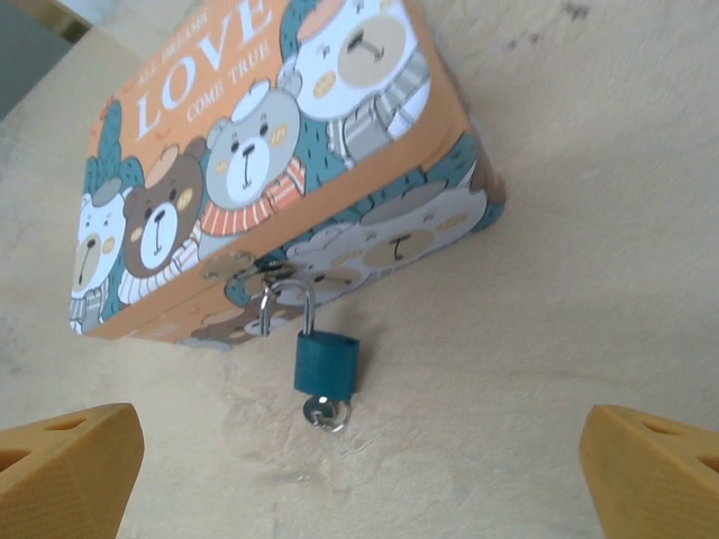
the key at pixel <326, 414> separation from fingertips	93 mm
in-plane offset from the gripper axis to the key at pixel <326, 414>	14 mm to the left; 64 mm down
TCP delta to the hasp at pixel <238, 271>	43 mm to the left; 2 mm up; 68 mm forward
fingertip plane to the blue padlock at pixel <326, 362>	68 mm
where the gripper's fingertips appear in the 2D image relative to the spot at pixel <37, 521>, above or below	above
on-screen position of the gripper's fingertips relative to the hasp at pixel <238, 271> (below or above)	below
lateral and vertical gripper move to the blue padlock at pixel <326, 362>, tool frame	13 mm to the left; 38 mm down
